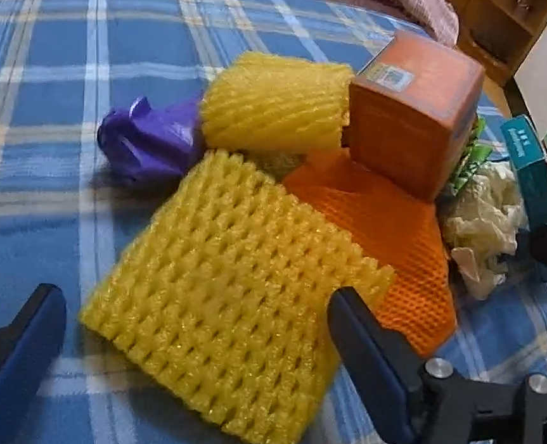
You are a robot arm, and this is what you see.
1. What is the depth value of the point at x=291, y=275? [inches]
4.8 inches
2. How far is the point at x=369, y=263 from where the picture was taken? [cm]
12.9 centimetres
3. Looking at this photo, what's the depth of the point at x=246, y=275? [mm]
119 millimetres
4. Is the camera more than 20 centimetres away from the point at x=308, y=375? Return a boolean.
False
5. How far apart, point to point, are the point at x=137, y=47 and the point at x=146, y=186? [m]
0.105 metres
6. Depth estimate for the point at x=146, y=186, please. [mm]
149 millimetres
